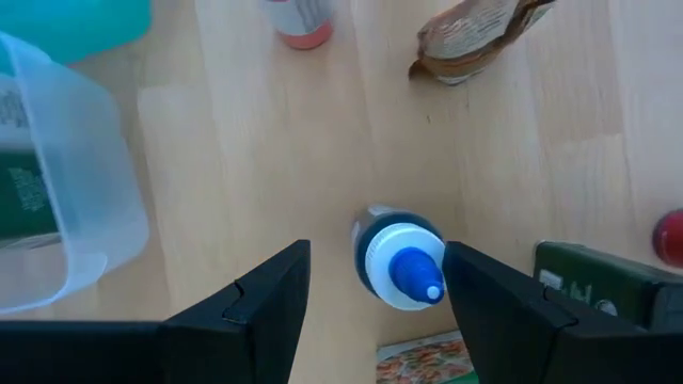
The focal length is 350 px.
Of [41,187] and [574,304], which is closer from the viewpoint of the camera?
[574,304]

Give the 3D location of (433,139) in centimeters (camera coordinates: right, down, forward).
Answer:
(5.2, -3.3, 20.2)

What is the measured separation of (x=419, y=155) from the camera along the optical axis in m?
0.203

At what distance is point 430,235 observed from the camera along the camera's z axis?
0.360 feet

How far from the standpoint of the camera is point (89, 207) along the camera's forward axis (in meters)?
0.167

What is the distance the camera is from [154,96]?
214 mm

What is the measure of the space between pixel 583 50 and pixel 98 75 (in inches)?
11.45

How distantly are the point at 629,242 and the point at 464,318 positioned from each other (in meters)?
0.169

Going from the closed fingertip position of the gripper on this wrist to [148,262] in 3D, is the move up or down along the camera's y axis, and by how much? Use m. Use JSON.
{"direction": "down", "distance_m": 0.024}

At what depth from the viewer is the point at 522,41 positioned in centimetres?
19.5

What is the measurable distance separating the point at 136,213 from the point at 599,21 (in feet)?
0.948

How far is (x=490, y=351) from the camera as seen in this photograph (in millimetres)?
78

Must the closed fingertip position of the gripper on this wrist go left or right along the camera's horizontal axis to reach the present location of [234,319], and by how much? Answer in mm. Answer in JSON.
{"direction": "left", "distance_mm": 29}

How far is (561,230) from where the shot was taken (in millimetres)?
199

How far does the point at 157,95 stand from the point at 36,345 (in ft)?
0.696

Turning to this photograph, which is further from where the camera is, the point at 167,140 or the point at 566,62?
the point at 167,140

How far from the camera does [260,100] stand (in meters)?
0.209

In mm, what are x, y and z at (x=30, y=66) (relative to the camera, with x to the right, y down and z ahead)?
(-143, -59, 156)

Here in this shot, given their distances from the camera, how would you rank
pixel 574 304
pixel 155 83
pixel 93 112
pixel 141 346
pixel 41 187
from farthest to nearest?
pixel 155 83 → pixel 93 112 → pixel 41 187 → pixel 574 304 → pixel 141 346

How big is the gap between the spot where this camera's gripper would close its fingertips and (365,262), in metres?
0.008

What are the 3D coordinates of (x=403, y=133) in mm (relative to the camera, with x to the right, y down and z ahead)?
(35, -36, 203)

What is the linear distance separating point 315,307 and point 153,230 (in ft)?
0.372

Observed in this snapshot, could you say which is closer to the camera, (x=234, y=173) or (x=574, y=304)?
(x=574, y=304)

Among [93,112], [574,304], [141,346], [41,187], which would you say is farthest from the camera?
[93,112]

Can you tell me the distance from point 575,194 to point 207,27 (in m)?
0.240

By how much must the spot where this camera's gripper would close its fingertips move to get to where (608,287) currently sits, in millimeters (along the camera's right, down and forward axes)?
(97, 18, 29)

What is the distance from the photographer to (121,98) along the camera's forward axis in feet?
0.706
